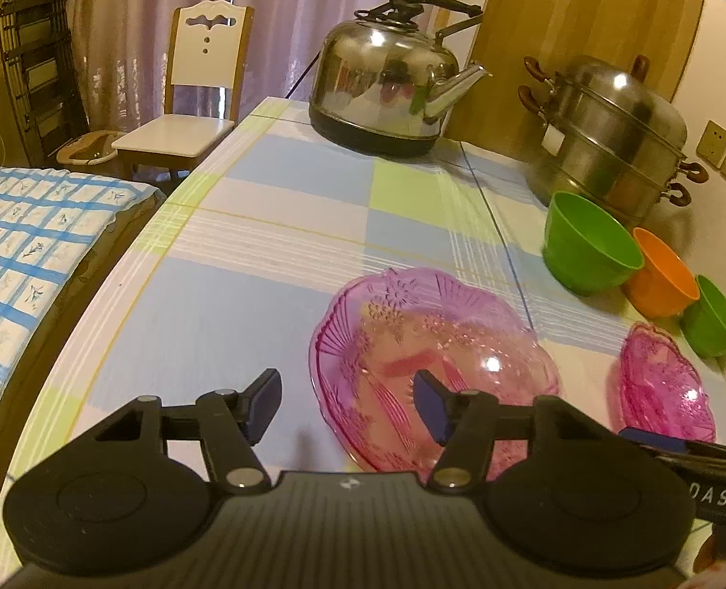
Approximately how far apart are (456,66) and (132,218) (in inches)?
31.00

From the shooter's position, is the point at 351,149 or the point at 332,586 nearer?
the point at 332,586

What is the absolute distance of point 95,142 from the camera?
1.29 metres

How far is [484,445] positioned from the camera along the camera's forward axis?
0.240 feet

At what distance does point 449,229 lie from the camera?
40.4 cm

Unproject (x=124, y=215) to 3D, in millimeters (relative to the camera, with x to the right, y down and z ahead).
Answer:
(-568, -188, 694)

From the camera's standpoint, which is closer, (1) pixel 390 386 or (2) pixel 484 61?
(1) pixel 390 386

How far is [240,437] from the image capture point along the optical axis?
0.07 metres

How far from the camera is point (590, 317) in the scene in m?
0.35

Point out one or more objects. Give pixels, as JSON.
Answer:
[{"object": "pale pink pressed-glass plate", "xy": [434, 364]}]

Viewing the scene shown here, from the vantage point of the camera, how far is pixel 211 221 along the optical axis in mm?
316

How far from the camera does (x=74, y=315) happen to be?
0.56 m

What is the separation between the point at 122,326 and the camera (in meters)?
0.21

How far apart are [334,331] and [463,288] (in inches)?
4.55

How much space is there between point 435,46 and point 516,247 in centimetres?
29.9

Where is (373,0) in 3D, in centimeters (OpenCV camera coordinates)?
(5.5, -115.4, 103.8)

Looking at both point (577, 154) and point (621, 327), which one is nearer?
point (621, 327)

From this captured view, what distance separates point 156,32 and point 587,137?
168.7 cm
